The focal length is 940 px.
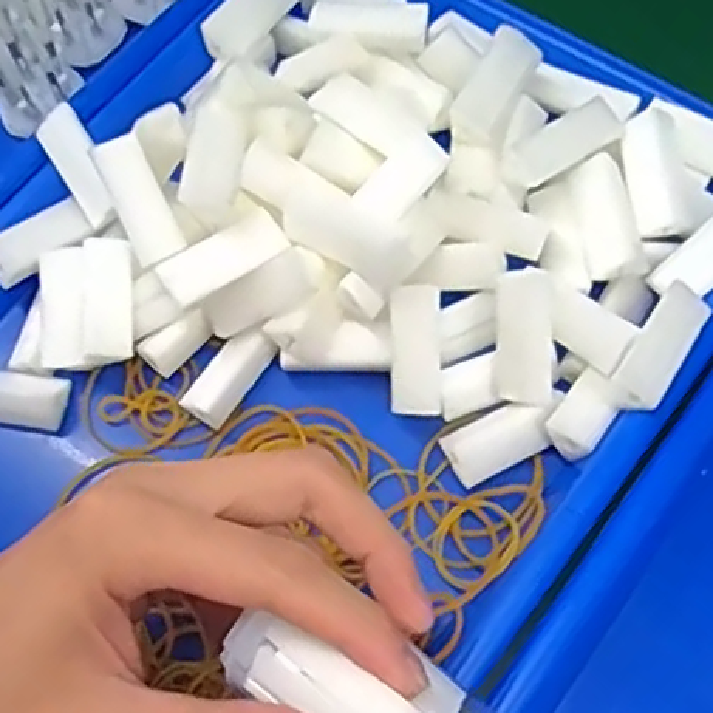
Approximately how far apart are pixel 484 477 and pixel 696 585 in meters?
0.080

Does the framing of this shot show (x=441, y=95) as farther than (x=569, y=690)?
Yes

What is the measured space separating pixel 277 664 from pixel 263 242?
0.519ft

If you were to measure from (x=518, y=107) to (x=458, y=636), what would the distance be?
0.659ft

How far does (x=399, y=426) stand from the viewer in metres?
0.347

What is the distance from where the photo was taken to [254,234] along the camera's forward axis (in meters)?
0.333

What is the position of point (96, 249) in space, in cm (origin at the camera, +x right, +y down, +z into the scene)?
(-9.7, -4.0, 34.6)

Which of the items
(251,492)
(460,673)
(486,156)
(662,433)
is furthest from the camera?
(486,156)

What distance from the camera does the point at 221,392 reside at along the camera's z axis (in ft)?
1.101

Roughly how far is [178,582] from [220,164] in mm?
166

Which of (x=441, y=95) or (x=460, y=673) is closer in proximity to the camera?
(x=460, y=673)

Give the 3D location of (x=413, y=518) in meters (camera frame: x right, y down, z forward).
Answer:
(0.020, 0.058, 0.330)

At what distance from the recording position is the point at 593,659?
12.14 inches

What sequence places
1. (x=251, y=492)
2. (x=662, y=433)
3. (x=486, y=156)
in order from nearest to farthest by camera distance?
(x=251, y=492)
(x=662, y=433)
(x=486, y=156)

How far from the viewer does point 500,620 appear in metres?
0.293

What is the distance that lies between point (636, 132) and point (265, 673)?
0.245 meters

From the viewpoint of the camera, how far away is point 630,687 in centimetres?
30.8

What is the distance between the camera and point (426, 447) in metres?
0.339

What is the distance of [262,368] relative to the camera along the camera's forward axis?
347 millimetres

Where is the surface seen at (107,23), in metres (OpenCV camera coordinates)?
(-0.111, -0.148, 0.421)

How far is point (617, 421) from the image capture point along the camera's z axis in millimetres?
320

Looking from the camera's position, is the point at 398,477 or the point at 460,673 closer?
the point at 460,673

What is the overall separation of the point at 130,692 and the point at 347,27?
27.0 centimetres
